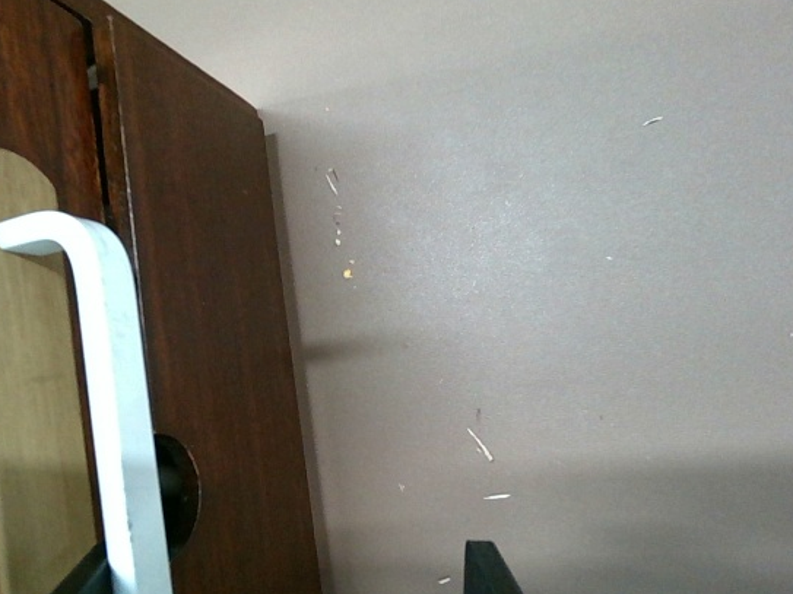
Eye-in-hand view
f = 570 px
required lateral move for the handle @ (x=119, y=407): left
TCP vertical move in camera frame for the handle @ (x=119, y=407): up
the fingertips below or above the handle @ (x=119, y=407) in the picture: below
